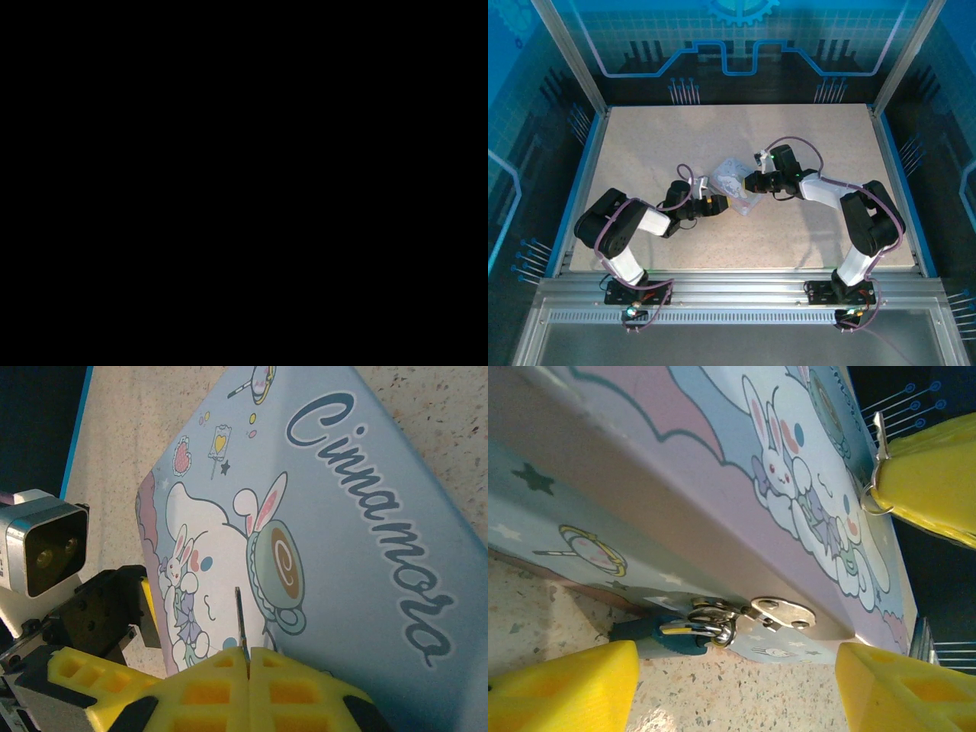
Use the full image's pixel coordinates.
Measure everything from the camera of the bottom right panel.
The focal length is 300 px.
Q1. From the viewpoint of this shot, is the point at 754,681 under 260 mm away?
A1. yes

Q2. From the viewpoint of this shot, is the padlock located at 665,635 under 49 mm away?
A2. no

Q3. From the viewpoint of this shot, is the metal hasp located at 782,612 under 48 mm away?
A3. no

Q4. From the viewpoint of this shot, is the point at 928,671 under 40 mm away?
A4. no

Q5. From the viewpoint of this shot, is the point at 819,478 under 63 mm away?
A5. no

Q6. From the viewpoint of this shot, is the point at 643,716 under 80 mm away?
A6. no

